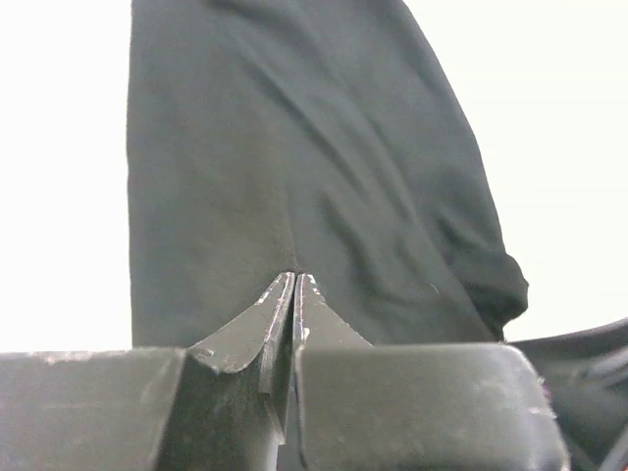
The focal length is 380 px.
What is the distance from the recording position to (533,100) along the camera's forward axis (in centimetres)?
28.7

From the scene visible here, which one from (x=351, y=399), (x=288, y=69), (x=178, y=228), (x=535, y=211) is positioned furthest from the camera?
(x=535, y=211)

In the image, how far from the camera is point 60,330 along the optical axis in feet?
0.782

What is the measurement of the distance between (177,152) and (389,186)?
5.59 inches

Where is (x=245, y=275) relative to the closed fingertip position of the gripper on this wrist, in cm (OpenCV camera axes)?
(-3.3, 0.5, 8.8)

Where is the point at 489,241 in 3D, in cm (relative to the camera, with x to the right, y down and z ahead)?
(13.1, 0.1, 27.3)

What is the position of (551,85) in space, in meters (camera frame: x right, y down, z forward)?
(0.188, -0.119, 0.290)

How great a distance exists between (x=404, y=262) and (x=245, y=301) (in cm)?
11.2

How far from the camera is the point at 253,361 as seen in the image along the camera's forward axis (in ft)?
0.210

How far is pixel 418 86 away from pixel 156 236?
209mm

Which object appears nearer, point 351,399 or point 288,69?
point 351,399

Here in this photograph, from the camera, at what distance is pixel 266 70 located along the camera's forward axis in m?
0.257

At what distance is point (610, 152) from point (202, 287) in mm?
321

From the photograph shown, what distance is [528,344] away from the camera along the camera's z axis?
0.777 feet

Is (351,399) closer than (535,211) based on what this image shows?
Yes

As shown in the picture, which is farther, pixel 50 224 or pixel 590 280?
pixel 590 280

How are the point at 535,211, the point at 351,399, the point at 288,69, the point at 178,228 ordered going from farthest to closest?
the point at 535,211
the point at 288,69
the point at 178,228
the point at 351,399

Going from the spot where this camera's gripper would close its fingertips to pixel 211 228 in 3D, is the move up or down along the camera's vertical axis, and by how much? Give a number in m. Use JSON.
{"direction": "up", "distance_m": 0.025}

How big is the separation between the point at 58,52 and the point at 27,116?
0.151ft

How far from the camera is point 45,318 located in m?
0.237

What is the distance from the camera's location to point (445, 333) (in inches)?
10.10

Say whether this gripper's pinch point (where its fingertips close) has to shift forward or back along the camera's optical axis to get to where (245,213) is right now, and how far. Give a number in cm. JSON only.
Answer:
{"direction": "forward", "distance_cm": 9.1}

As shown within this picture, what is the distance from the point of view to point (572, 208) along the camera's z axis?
0.288 metres

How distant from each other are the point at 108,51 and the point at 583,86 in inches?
13.69

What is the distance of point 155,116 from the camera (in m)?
0.242

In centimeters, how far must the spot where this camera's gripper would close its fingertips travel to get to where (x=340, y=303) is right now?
10.7

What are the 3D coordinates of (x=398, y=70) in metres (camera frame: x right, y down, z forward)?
(0.066, -0.123, 0.274)
